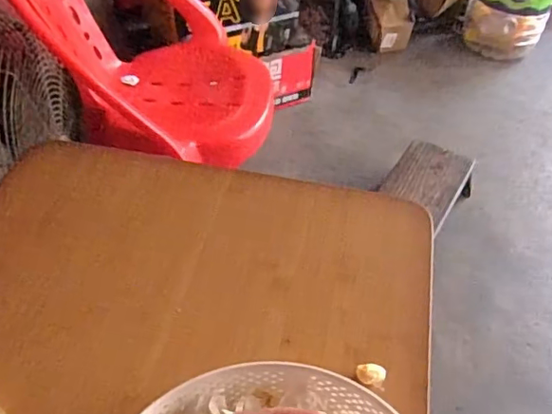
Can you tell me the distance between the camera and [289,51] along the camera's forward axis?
1.44 meters

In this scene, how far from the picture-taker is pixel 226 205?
592mm

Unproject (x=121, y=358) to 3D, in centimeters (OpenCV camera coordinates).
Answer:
(-13.4, 13.2, 46.9)

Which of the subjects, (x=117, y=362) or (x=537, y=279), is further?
(x=537, y=279)

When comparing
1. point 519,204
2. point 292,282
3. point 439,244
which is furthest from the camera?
point 519,204

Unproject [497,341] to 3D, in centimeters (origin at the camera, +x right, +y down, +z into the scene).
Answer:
(43.0, 26.0, 101.1)

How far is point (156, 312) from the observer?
0.50 meters

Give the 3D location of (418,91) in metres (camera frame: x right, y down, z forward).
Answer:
(0.427, -0.342, 1.611)

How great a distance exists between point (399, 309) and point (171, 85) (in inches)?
31.19

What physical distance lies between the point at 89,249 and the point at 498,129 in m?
1.19

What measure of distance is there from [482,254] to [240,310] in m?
0.82

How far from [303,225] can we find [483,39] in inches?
59.15

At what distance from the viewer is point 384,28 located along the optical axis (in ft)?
5.70

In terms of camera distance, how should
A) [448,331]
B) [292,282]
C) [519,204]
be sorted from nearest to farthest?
[292,282], [448,331], [519,204]

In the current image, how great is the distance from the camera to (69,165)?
637 mm

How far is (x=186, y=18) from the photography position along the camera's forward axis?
4.019 ft

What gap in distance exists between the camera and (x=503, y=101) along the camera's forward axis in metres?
1.60

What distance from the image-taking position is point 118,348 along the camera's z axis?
0.48 metres

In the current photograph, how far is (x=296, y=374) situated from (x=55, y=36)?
2.616 ft

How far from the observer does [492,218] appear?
4.053 feet

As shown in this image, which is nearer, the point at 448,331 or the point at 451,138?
the point at 448,331

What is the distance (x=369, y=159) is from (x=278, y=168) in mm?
233

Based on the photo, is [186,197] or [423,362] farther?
[186,197]
